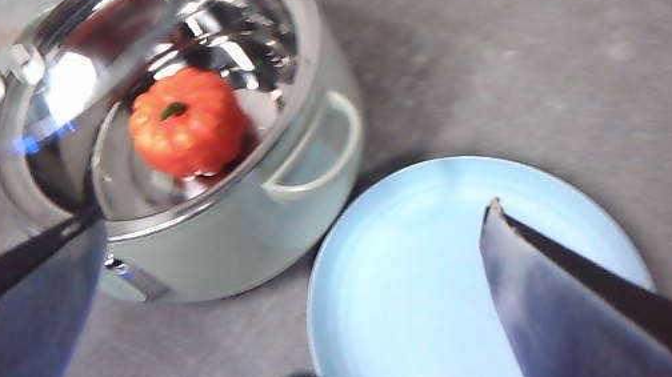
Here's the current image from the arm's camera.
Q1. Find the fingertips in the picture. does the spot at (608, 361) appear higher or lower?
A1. lower

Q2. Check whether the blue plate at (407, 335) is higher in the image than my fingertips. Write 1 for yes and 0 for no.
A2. 0

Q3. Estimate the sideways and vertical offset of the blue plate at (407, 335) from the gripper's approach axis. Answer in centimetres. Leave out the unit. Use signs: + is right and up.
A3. 7.1, -20.0

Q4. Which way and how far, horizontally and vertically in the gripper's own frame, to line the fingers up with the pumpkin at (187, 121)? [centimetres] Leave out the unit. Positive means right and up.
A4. -7.1, -8.2

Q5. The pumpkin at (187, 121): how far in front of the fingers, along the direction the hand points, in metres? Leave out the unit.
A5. 0.253

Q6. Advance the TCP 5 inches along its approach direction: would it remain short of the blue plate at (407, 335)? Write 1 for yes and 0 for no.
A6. 1

